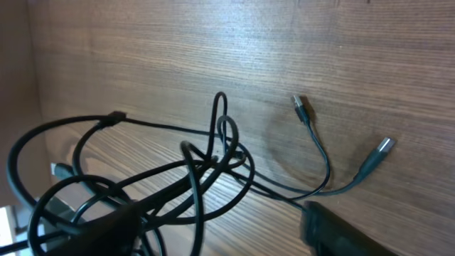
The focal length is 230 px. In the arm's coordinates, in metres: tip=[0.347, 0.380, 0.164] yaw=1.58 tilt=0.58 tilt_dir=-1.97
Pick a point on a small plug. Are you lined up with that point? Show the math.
Small plug: pixel (301, 110)
Where the gripper would land: (311, 132)
Offset right in the image ≈ -0.012 m
Offset up in the image ≈ 0.022 m
Image right, in the arm's axes = (cos(yaw), sin(yaw)) = (cos(1.58), sin(1.58)) = (-0.009, 1.000)
Image up, in the arm's axes = (-sin(yaw), cos(yaw)) = (-1.000, -0.009)
Move = offset right × image right + offset up × image up = -0.012 × (-0.009, 1.000) + 0.022 × (-1.000, -0.009) = (-0.022, -0.012) m
Goal = tip + move = (0.347, 0.380) + (-0.022, -0.012) = (0.325, 0.368) m
Distance to move = √((-0.022)² + (-0.012)²) = 0.025 m
Lined up (within 0.02 m)? 0.025 ≥ 0.02, so no
